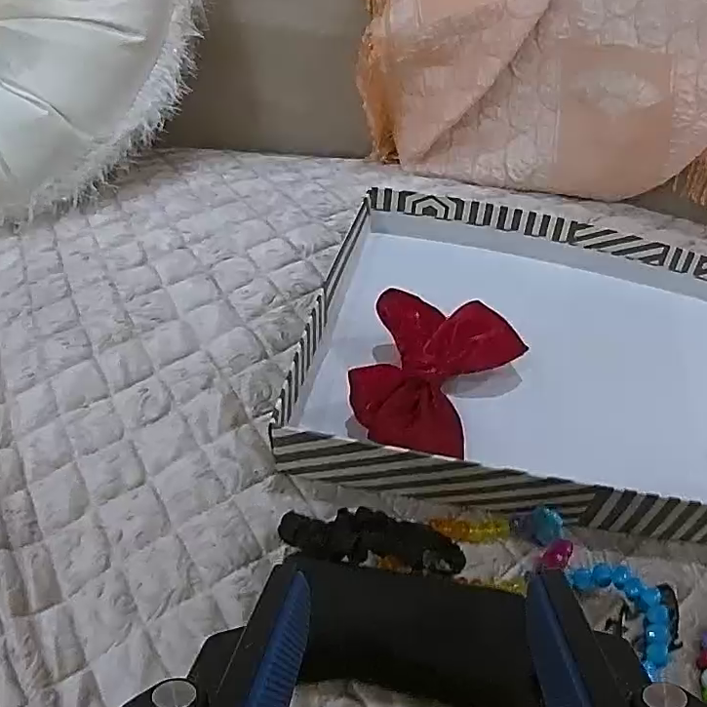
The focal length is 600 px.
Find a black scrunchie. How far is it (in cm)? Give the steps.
Position in the image: (365, 536)
Edge pixels: (278, 528), (460, 548)
Span in the image = sqrt((460 - 278)^2 + (548 - 528)^2) = 183 px
True span ≈ 7.7 cm
Distance = focal length * true span / span in the image = 600 * 7.7 / 183 = 25.2 cm
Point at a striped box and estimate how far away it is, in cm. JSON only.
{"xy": [521, 488], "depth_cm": 25.8}
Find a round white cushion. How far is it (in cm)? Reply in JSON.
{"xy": [23, 49], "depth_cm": 32.1}
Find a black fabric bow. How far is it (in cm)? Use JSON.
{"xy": [423, 644], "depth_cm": 20.8}
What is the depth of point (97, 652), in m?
0.214
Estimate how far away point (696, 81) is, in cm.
39.3
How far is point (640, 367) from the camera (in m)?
0.354
